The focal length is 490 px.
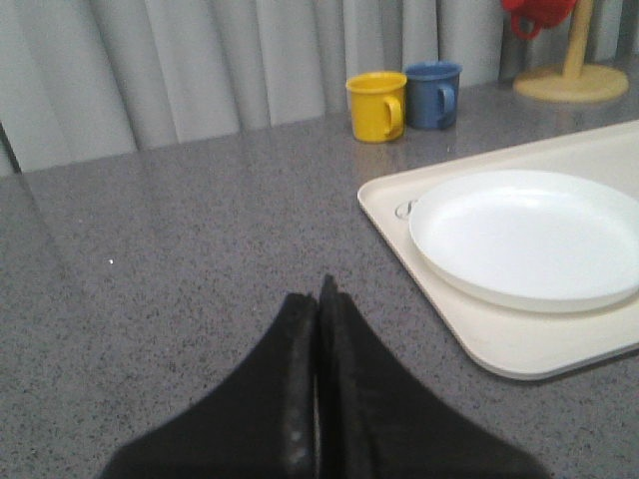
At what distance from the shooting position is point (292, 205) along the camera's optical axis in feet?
1.69

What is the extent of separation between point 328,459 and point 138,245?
1.410 ft

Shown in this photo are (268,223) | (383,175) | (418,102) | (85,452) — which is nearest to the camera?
(85,452)

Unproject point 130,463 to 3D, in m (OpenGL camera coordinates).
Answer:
(-0.020, -0.026, -0.053)

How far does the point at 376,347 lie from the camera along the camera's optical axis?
0.290 ft

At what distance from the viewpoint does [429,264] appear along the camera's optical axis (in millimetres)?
377

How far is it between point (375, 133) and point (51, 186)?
16.44 inches

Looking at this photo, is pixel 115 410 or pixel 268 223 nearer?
pixel 115 410

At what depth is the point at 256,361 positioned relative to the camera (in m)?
0.08

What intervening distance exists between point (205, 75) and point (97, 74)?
0.441 feet

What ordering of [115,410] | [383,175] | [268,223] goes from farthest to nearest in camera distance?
1. [383,175]
2. [268,223]
3. [115,410]

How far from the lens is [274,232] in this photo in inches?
18.52

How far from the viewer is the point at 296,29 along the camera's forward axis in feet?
2.22

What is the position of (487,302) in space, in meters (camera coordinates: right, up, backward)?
(0.119, -0.061, -0.349)

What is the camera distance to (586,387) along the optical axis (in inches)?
11.12

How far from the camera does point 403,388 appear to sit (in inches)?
2.92

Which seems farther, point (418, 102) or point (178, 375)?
point (418, 102)

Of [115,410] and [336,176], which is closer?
[115,410]

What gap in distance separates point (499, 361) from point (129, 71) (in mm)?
579

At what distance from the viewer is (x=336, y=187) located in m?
0.54

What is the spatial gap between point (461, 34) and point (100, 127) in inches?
21.17

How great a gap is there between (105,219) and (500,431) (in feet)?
1.44

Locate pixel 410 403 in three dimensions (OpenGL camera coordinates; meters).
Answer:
(0.013, -0.026, -0.070)
